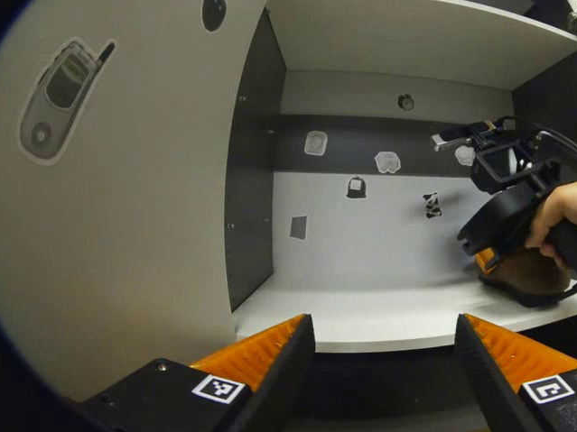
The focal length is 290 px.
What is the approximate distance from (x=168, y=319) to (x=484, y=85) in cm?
65.2

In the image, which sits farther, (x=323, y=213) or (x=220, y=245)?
(x=323, y=213)

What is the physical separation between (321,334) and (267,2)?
1.528 feet

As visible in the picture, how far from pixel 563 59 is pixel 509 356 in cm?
52.4

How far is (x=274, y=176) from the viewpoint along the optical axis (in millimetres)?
525

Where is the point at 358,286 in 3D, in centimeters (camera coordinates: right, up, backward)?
(10.8, -13.1, -44.7)

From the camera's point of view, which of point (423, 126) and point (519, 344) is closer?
point (519, 344)

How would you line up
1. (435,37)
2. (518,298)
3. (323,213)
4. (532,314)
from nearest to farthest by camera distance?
(532,314), (518,298), (435,37), (323,213)

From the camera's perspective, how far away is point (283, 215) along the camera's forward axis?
0.529 meters

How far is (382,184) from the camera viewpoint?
19.23 inches

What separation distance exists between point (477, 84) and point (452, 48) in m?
0.156

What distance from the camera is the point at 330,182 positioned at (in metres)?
0.506

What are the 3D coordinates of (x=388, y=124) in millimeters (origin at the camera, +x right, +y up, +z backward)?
(176, 190, -477)

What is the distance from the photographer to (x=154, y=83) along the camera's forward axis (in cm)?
13.0

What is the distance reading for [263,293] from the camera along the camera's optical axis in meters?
0.412

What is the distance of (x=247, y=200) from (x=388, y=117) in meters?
0.309

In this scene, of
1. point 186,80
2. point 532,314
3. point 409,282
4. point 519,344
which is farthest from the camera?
point 409,282

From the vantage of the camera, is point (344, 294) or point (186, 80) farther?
point (344, 294)

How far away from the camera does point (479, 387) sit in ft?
0.263

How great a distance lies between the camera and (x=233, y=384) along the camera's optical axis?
0.272 feet

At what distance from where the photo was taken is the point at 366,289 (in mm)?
427

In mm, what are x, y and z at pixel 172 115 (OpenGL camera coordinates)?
(-74, 63, -156)

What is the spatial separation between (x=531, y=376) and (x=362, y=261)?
17.88 inches
